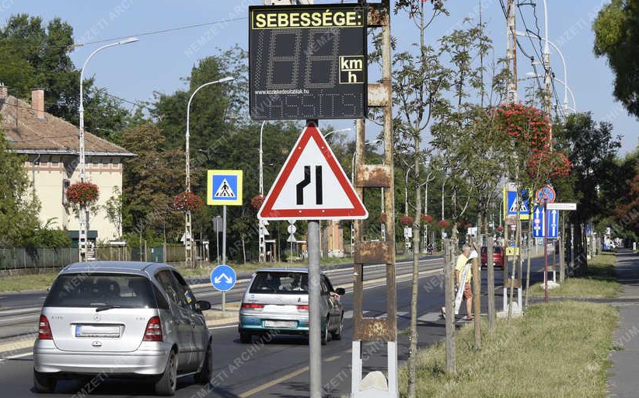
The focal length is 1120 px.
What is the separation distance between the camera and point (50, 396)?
13.4 m

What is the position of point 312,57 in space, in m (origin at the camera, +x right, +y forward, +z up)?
(-0.06, 8.76, 1.10)

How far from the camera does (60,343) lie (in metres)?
13.2

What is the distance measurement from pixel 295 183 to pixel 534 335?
11805mm

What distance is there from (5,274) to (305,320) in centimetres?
3846

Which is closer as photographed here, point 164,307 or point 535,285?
point 164,307

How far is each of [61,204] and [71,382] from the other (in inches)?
2475

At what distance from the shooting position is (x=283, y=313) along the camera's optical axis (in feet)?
71.4

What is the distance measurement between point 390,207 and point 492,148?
908 cm

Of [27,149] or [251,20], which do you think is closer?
[251,20]

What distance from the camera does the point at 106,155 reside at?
78817mm

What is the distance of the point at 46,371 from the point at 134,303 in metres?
1.29

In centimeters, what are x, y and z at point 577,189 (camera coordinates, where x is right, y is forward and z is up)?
(1129, 4903, 43)

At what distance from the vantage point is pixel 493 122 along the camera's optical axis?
60.6ft

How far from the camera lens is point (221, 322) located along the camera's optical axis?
89.0ft

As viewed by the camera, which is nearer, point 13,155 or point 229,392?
point 229,392

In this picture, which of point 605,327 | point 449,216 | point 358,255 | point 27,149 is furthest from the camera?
point 27,149

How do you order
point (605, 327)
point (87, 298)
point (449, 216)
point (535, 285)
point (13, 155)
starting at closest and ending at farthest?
point (87, 298), point (449, 216), point (605, 327), point (535, 285), point (13, 155)

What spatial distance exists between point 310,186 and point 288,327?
44.6 feet

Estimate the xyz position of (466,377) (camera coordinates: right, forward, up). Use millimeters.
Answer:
(1779, 13527, -2154)

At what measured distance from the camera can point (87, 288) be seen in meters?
13.5

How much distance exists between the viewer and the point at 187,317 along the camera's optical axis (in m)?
14.4

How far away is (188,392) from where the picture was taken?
14247 millimetres
